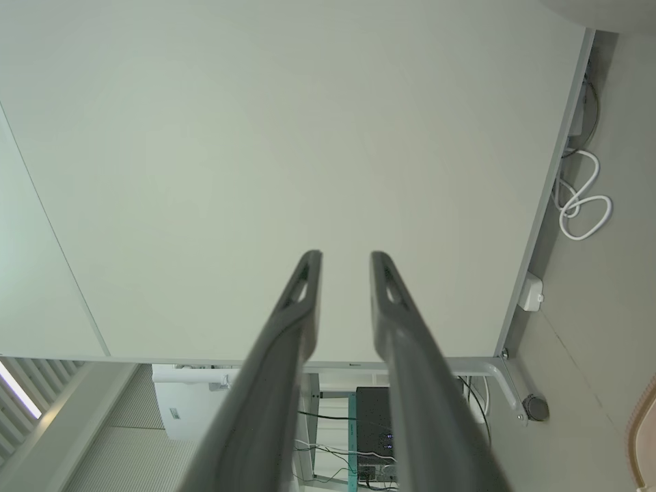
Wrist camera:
please estimate depth for the point at (241, 307)
(in centimetres) 93.7
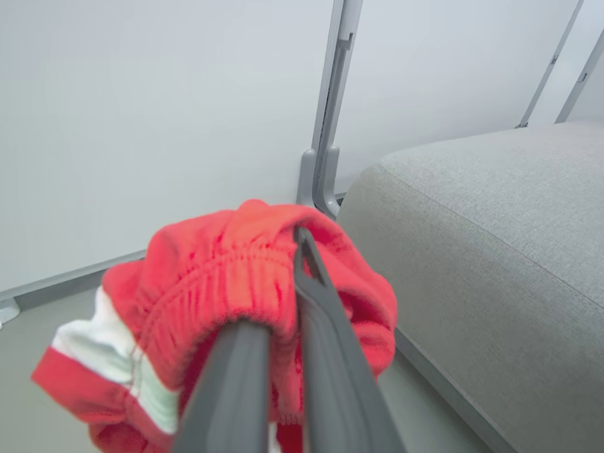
please estimate depth for the point at (374, 122)
(in centimetres) 89.0
